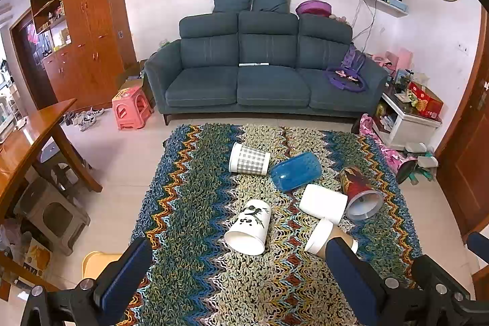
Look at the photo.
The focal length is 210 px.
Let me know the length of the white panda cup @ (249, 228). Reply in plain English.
The overall length of the white panda cup @ (249, 228) works out to 101 millimetres.
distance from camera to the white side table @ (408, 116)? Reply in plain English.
In camera coordinates, the white side table has a depth of 1166 millimetres.
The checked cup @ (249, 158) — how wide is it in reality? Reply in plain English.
To fit around the checked cup @ (249, 158), the fingers should spread 59 millimetres.
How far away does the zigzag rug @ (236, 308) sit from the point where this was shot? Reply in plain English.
The z-distance from the camera to the zigzag rug is 293 millimetres.
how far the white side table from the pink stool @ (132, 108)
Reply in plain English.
The estimated distance from the pink stool to the white side table is 2346 millimetres.
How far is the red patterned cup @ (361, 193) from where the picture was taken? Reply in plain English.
The distance between the lens and the red patterned cup @ (361, 193) is 346 millimetres.
